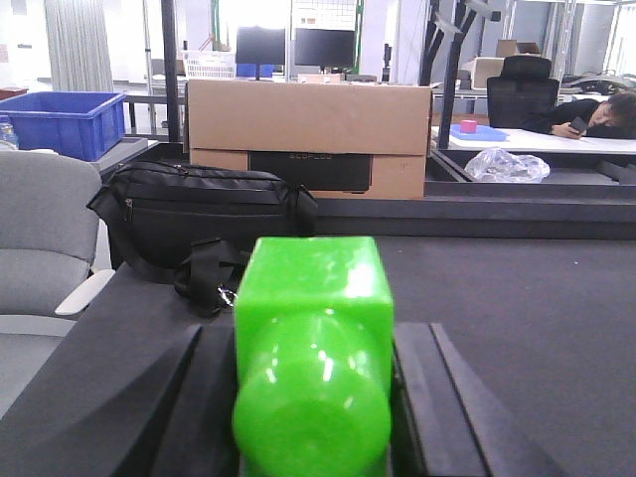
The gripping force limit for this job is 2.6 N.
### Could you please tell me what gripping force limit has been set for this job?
The gripping force limit is 2.6 N.

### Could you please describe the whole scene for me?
A dark tabletop fills the foreground, with a bright green glossy object close to the camera and a black bag lying further back. Behind the table are a large cardboard box, a blue bin and more desks with monitors in front of bright windows. A grey chair stands at the left, and a person is leaning on a desk at the far right.

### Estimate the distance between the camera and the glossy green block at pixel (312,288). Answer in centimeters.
9.0 cm.

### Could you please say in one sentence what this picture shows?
The picture shows a robot or hand-held gripper's view of a dark table in an office-like room, with a shiny green object up close and a black bag and cardboard box beyond it.

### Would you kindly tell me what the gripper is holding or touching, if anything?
A glossy bright green object

